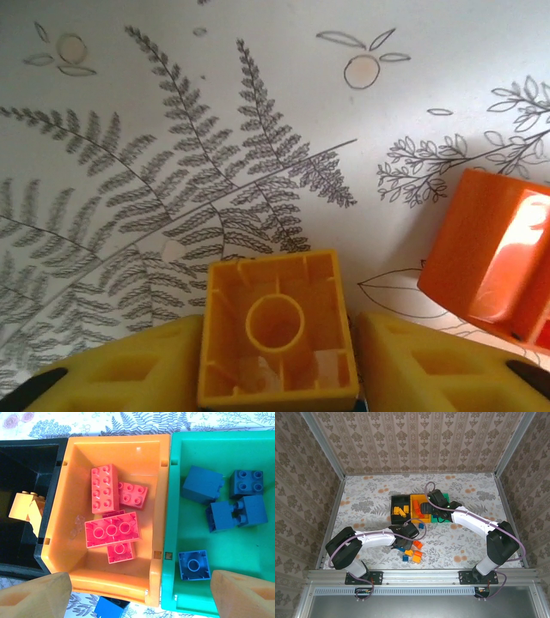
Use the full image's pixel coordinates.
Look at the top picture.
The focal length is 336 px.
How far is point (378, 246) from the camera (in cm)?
8.8
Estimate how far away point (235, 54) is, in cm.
8.2
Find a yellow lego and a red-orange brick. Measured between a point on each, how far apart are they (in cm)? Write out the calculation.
Yellow lego: at (275, 331), depth ≈ 8.2 cm
Red-orange brick: at (499, 258), depth ≈ 6.9 cm
Offset across the image ≈ 5.1 cm
Depth offset = 8.2 − 6.9 = 1.3 cm
Total distance = √(offset across the image² + depth offset²) = √(5.1² + 1.3²) = 5.3 cm
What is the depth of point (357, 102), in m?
0.082
